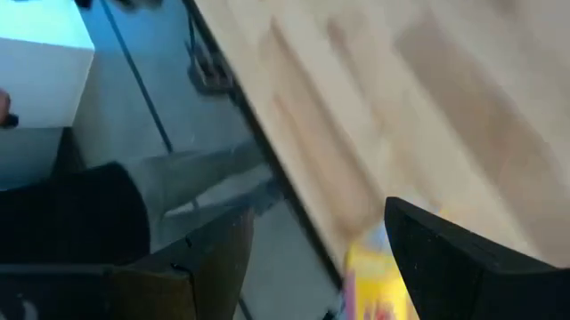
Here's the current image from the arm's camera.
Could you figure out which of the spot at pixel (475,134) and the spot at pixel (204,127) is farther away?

The spot at pixel (204,127)

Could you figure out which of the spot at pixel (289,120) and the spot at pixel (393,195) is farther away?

The spot at pixel (289,120)

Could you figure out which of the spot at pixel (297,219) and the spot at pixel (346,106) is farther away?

The spot at pixel (297,219)

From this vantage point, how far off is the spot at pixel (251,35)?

14.8in

